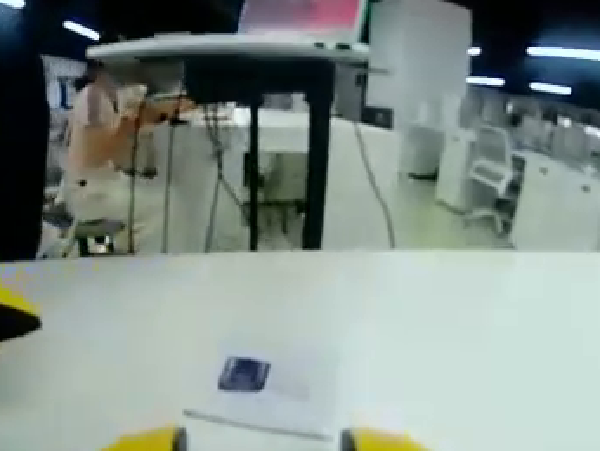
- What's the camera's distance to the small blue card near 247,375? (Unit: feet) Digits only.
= 0.5
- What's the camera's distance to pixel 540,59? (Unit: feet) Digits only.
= 13.0
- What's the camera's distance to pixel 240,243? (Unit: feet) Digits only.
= 5.7
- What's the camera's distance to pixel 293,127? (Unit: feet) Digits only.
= 5.8
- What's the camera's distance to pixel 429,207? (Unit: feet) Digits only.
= 11.4
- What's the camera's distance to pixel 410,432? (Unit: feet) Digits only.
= 0.4
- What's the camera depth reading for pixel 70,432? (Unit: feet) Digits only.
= 0.4
